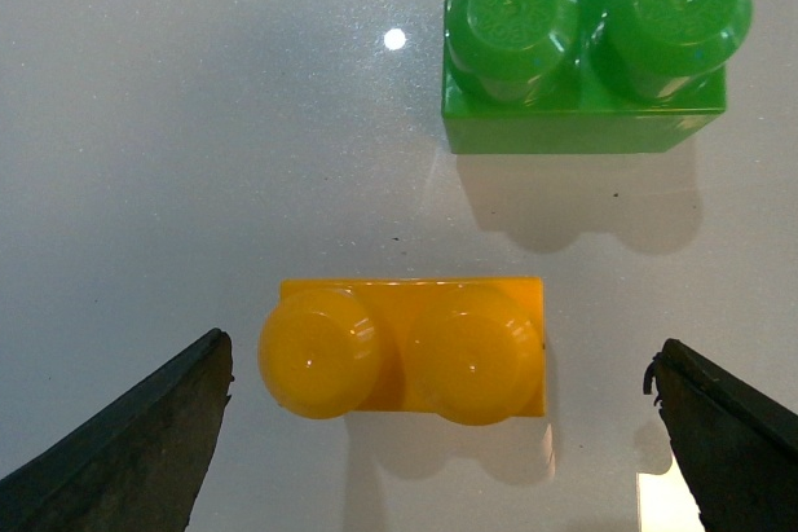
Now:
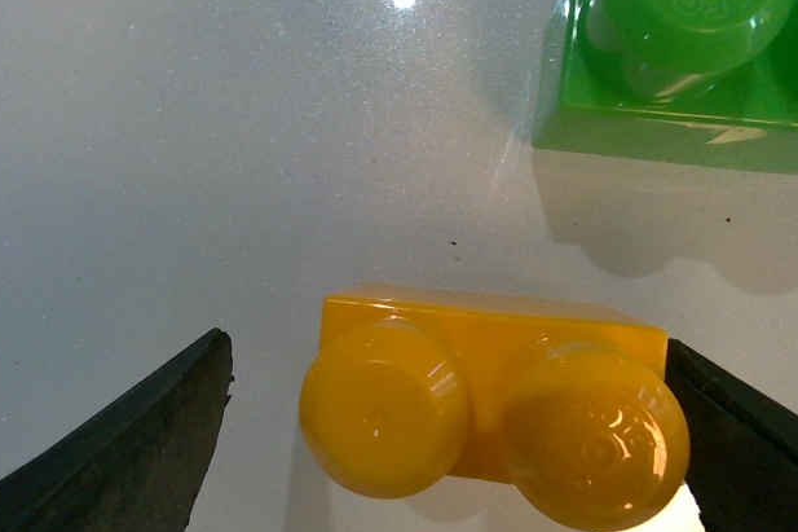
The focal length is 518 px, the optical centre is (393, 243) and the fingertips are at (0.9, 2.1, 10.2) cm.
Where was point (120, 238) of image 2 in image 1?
[129, 265]
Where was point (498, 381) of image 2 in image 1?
[413, 328]
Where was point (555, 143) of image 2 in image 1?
[465, 148]
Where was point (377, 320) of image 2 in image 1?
[314, 289]
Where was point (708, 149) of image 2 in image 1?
[575, 138]
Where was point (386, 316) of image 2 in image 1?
[325, 288]
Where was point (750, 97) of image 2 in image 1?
[582, 93]
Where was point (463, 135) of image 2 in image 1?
[400, 151]
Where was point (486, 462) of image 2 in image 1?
[408, 393]
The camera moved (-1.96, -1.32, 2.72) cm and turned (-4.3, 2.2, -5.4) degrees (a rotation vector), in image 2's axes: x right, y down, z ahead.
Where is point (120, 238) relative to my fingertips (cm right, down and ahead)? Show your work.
Match in image 1: (129, 265)
Lens distortion: small
Without the rotation = (129, 265) rotated by (4.3, -2.2, 5.4) degrees = (104, 200)
Shift in y = 200 - 238 = -38 px
Pixels from centre = 200 - 243 = -43 px
Depth = (focal length * move down - pixels from centre * move ahead) / shift = (518 * (-1.32) - (-43) * 2.72) / (-38) = (-683.76 - (-116.96)) / (-38) = -566.8 / (-38) = 14.9 cm
Right of the camera = (x - centre x) * depth / focal length = (120 - 393) * 14.9 / 518 = -7.9 cm
Down from the camera = (y - centre y) * depth / focal length = (238 - 243) * 14.9 / 518 = -0.1 cm
Offset = (right, down, depth) - fingertips = (-7.9, -0.1, 14.9) - (0.9, 2.1, 10.2) = (-8.8, -2.2, 4.7) cm
If I closed now, would that point be between the fingertips? no
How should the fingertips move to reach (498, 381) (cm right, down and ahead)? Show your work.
Match in image 1: (413, 328)
Lens distortion: small
Without the rotation = (413, 328) rotated by (4.3, -2.2, 5.4) degrees = (387, 289)
Shift in x = 387 - 498 = -111 px
Pixels from centre = 387 - 393 = -6 px
Depth = (focal length * move right - pixels from centre * move ahead) / shift = (518 * (-1.96) - (-6) * 2.72) / (-111) = (-1015.28 - (-16.32)) / (-111) = -998.96 / (-111) = 9.0 cm
Right of the camera = (x - centre x) * depth / focal length = (498 - 393) * 9.0 / 518 = 1.8 cm
Down from the camera = (y - centre y) * depth / focal length = (381 - 243) * 9.0 / 518 = 2.4 cm
Offset = (right, down, depth) - fingertips = (1.8, 2.4, 9.0) - (0.9, 2.1, 10.2) = (0.9, 0.3, -1.2) cm
If I closed now, would that point be between the fingertips? yes
